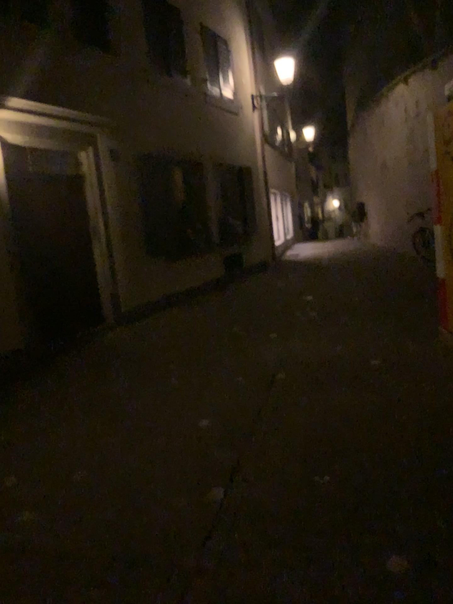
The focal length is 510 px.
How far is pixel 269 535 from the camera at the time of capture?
233cm

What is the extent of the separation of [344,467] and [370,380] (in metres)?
1.39

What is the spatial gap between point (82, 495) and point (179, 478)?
21.5 inches

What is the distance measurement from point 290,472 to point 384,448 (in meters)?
0.59

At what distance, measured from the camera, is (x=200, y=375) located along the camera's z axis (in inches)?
175

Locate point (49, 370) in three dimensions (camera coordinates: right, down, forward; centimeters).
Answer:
(-163, 70, 472)

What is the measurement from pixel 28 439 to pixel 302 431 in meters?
1.89

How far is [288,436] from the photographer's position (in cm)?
333

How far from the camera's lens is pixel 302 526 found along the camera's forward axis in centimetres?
236

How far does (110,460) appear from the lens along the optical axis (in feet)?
10.6

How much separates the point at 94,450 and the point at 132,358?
166 cm

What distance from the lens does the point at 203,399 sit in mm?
3969

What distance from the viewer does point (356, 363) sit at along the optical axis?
179 inches

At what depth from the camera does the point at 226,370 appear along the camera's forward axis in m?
4.58

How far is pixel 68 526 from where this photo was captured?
259 centimetres

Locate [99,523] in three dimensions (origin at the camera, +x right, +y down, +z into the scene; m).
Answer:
(-0.64, 1.16, 2.58)

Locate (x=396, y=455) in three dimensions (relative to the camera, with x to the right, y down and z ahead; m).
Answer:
(0.97, 0.91, 2.88)
